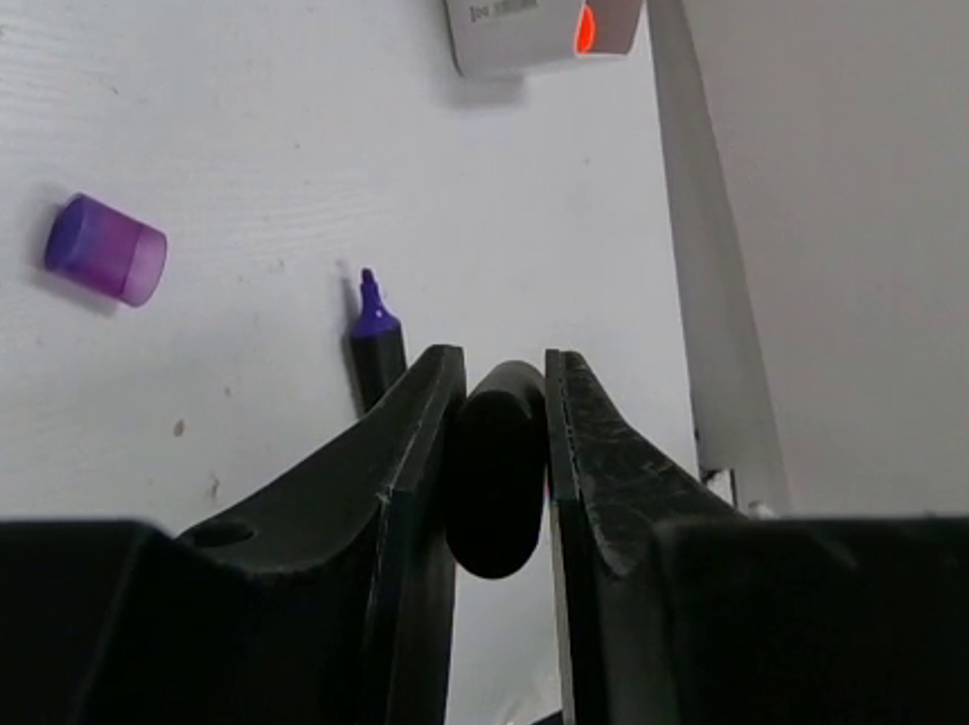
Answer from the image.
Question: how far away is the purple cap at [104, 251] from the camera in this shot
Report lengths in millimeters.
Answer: 265 millimeters.

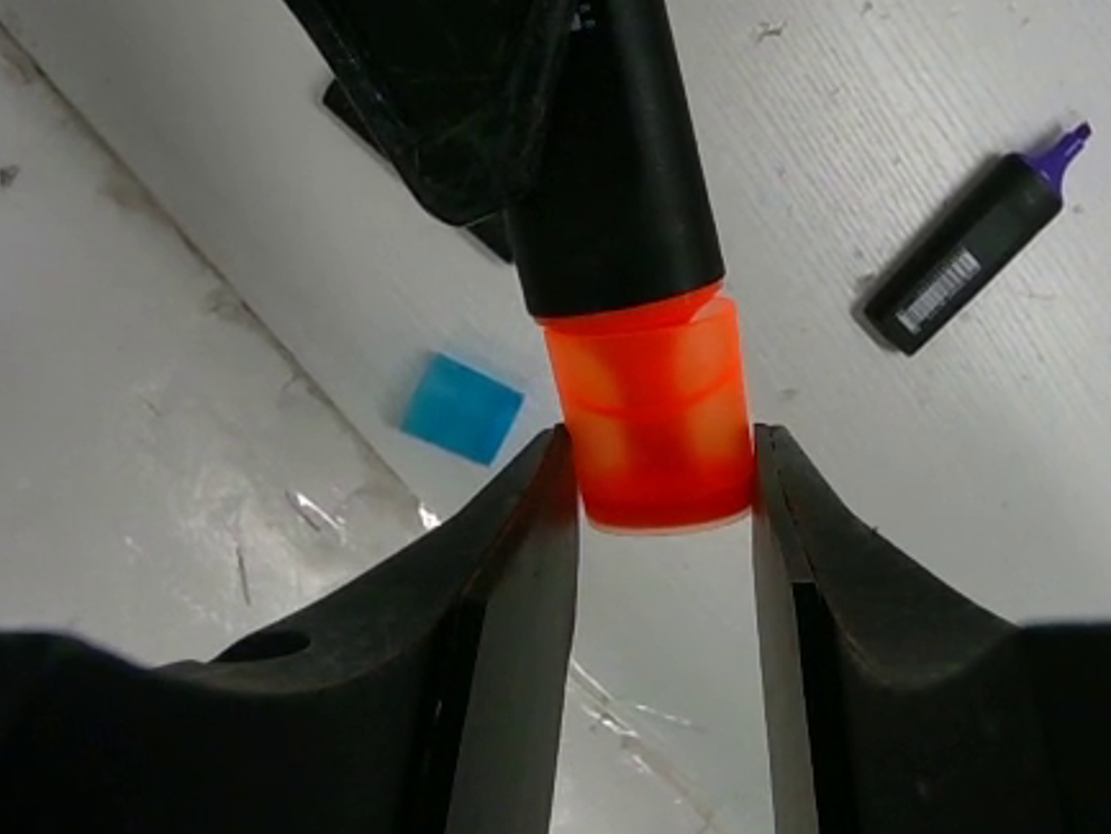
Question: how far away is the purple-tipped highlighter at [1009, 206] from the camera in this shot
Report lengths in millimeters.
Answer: 337 millimeters.

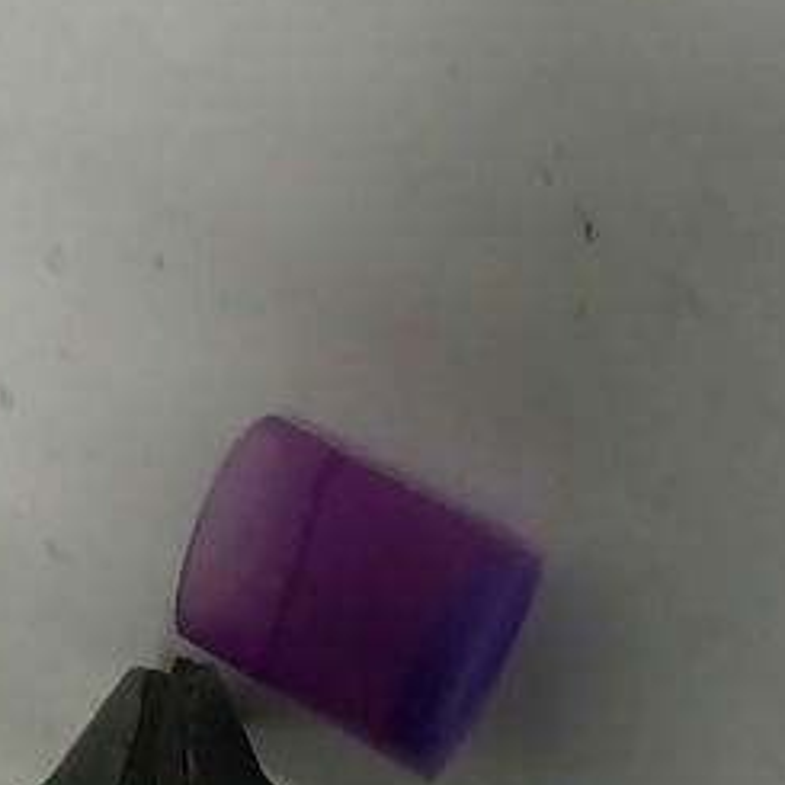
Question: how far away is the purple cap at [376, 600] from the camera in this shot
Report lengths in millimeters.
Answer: 124 millimeters.

